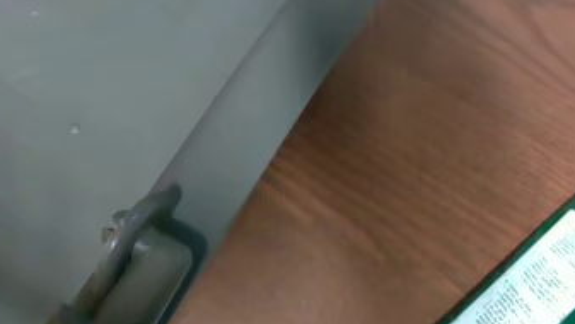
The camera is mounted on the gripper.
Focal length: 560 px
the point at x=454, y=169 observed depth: 404 millimeters
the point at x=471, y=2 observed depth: 450 millimeters
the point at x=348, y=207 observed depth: 394 millimeters
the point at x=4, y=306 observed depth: 356 millimeters
